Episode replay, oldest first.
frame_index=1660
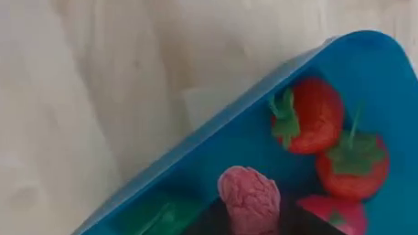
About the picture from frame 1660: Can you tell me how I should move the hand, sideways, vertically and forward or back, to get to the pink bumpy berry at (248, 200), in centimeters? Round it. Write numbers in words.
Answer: Zero centimetres to the left; one centimetre up; one centimetre back
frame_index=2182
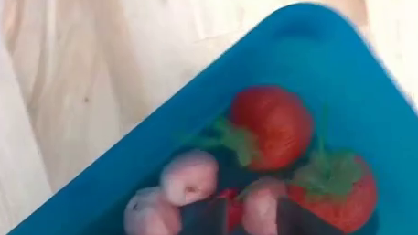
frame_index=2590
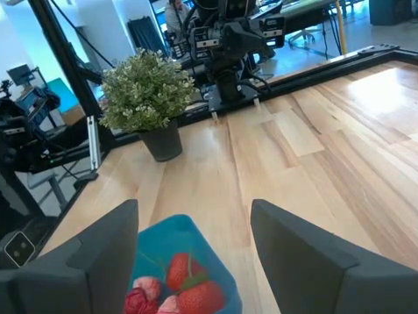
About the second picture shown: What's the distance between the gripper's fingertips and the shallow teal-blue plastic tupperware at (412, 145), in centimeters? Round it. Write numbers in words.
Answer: Eleven centimetres
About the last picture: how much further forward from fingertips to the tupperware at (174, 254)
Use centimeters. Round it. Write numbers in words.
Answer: Fourteen centimetres
